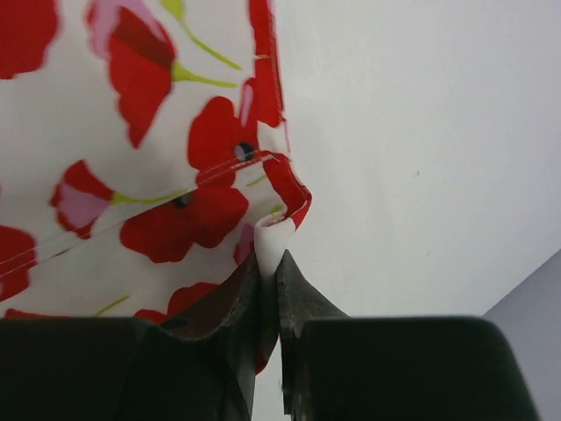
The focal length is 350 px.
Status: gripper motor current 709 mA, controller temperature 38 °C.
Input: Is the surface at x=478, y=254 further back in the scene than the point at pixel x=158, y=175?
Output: yes
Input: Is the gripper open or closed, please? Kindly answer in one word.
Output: Closed
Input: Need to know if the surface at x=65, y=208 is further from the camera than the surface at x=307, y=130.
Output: no
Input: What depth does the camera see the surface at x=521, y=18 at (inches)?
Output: 8.6 in
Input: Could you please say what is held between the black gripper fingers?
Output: Part of the patterned fabric
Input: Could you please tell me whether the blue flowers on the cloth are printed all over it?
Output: The flowers are red, not blue.
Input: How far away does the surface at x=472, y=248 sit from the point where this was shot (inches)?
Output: 13.3 in
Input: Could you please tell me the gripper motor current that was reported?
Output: The reported gripper motor current is 709 mA.
